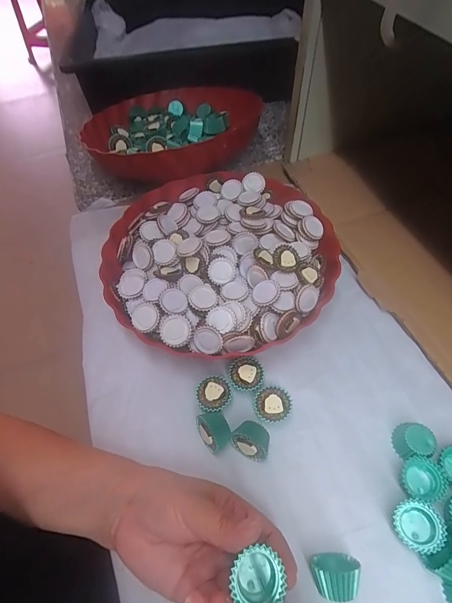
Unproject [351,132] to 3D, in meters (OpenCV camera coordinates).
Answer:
(0.180, -0.243, 0.488)

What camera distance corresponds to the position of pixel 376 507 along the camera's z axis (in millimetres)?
266

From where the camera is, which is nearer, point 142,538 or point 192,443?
point 142,538

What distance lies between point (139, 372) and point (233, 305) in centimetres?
11.1

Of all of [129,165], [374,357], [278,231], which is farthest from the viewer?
[129,165]

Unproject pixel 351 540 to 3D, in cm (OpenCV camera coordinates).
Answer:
(9.4, 17.9, 25.5)

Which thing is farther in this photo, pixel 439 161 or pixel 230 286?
pixel 439 161

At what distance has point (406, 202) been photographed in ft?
1.860

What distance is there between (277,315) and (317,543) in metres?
0.183

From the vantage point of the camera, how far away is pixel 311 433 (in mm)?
300

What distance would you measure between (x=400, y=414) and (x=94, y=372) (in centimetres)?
29.1

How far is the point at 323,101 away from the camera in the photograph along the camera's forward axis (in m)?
0.429

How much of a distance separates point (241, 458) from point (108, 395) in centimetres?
13.8

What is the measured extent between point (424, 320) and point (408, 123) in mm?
316

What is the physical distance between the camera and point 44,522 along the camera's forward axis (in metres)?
0.256

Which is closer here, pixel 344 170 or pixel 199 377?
pixel 199 377

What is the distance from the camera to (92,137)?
0.561 metres

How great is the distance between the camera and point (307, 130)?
1.488ft

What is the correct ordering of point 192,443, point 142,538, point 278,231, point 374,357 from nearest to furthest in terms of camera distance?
point 142,538, point 192,443, point 374,357, point 278,231

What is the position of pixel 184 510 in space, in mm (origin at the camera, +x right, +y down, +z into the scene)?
(-27, 136, 221)

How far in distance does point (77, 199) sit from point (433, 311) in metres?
0.476

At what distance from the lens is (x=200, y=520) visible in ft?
0.699

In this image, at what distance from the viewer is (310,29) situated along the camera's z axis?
0.360 meters
